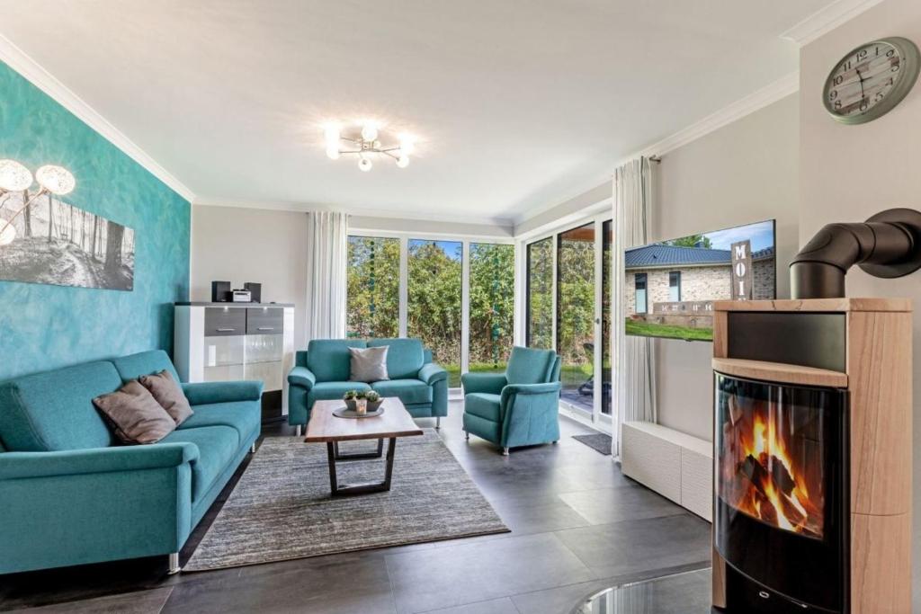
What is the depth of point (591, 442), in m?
4.307
